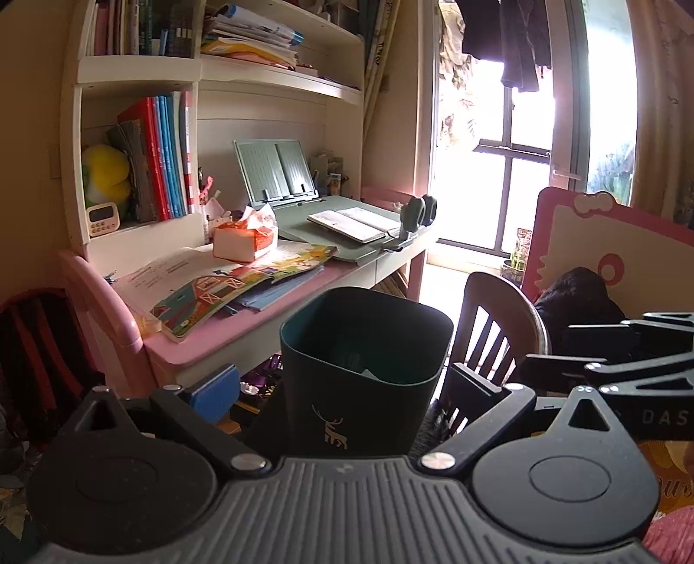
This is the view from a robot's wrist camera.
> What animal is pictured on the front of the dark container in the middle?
Deer
> Please give distance of the dark green trash bin located at (363, 360) from the spot at pixel (487, 140). Report lengths in cm.
258.6
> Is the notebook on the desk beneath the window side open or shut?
The notebook is lying open.
> How far is the spot at pixel (378, 89) from where the picture was taken in cm?
121.0
> i need the depth for the dark green trash bin located at (363, 360)
Report lengths in cm.
60.1
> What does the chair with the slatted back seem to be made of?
Dark brown wood
> whats closer to the camera the spot at pixel (509, 58) or the spot at pixel (157, 225)
spot at pixel (157, 225)
